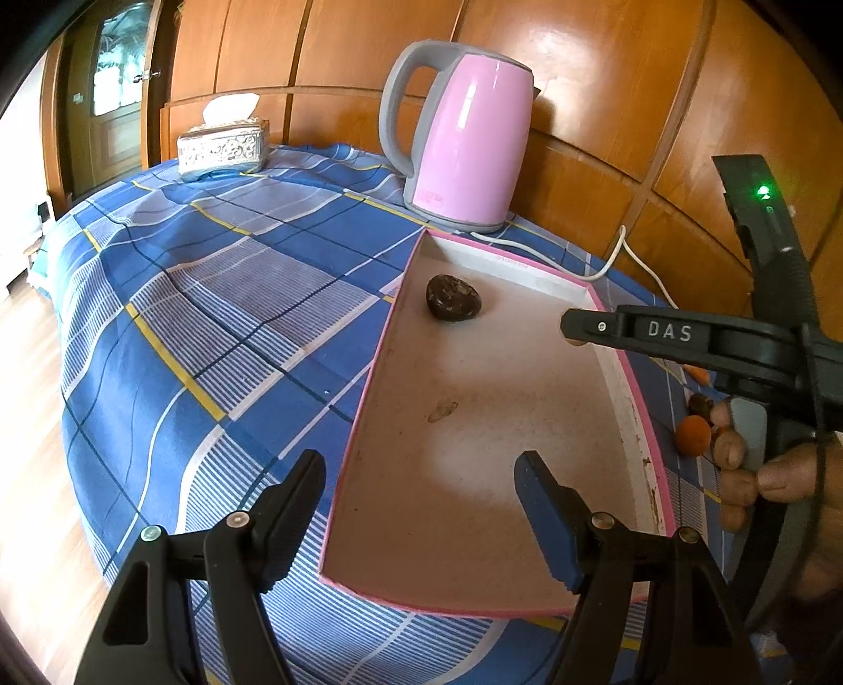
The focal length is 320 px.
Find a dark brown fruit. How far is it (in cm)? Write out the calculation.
Position in the image: (452, 301)
Endpoints: (425, 297), (480, 297)
Span in pixels = 480 - 425 = 55 px
Physical span ~ 4.3 cm
Depth = focal length * physical span / span in pixels = 320 * 4.3 / 55 = 25.0 cm
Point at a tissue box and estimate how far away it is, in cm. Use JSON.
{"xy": [238, 146], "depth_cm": 39.9}
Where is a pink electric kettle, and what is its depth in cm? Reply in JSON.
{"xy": [461, 169], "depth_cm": 32.4}
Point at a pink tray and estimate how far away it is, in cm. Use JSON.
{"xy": [428, 529], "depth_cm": 13.8}
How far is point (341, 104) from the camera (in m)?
0.502
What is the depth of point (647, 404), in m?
0.250
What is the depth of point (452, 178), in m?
0.333
